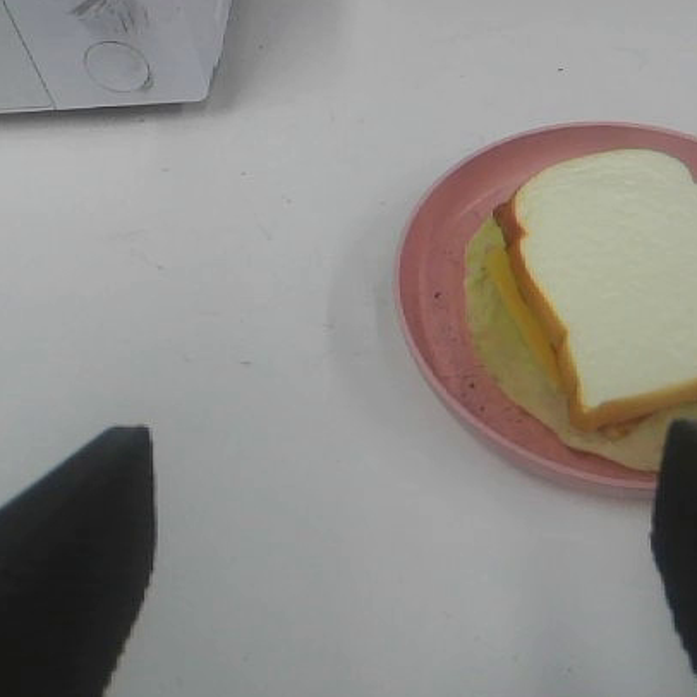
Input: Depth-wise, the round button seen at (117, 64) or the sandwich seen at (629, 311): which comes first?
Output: the sandwich
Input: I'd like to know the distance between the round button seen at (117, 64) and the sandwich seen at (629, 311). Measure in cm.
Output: 32.2 centimetres
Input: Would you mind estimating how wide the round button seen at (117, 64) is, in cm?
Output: 3.7 centimetres
